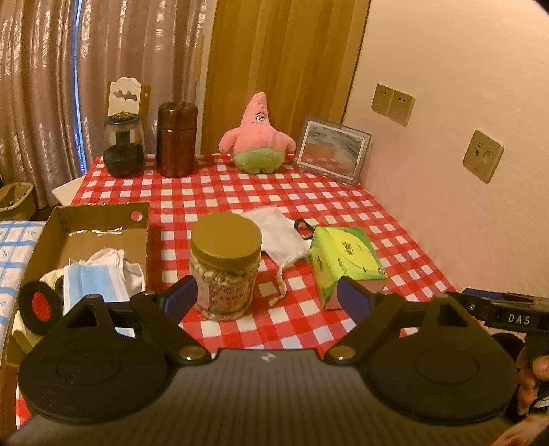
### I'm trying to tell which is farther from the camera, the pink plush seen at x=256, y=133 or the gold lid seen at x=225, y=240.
the pink plush

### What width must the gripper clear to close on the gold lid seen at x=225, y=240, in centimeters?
around 8.8 cm

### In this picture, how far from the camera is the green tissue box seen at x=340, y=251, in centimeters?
around 39.5 cm

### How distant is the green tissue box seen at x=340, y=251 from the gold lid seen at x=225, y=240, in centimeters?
around 18.9 cm

